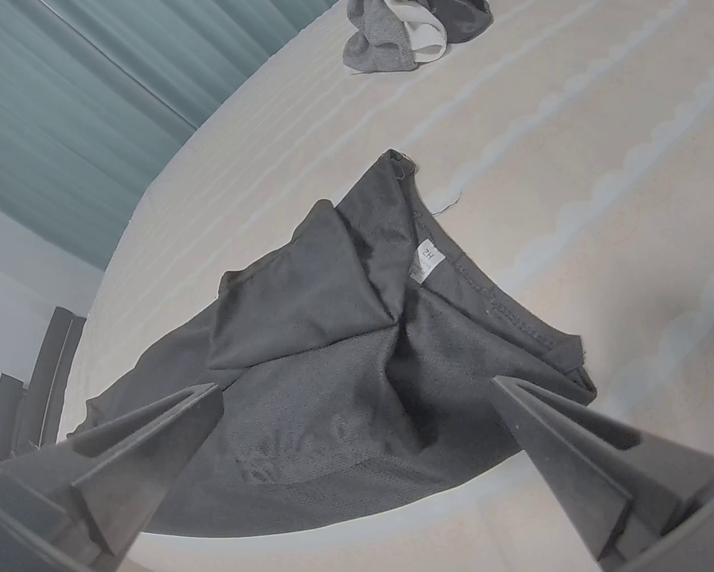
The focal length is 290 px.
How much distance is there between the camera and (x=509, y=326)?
13.1cm

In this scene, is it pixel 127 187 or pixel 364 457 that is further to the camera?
pixel 127 187

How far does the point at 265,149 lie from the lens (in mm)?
416

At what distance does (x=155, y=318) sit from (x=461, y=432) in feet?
1.470

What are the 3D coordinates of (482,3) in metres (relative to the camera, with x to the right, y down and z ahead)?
(0.161, -0.338, 0.240)

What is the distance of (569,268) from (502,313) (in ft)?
0.130

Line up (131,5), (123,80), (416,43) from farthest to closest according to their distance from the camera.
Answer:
(123,80) > (131,5) > (416,43)

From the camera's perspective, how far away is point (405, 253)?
0.173 metres

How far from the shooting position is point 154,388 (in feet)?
0.933

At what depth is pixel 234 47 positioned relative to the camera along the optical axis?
108.4 centimetres

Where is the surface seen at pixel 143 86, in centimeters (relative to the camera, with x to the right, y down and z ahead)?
(-113.9, -101.5, 109.3)

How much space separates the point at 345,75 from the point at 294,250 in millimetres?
318

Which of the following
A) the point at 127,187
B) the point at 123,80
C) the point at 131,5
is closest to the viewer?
the point at 131,5

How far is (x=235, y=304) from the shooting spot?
0.804ft

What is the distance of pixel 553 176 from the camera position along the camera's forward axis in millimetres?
142

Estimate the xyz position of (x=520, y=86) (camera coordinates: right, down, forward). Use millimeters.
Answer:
(130, -150, 177)

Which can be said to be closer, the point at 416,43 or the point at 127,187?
the point at 416,43

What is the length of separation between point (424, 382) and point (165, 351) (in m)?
0.298

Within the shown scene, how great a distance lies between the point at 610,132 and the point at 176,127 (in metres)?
1.863

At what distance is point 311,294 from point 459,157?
14.0 centimetres

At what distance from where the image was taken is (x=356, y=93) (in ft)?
1.043

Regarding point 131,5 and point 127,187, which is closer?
point 131,5

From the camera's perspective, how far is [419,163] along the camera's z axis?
0.209m
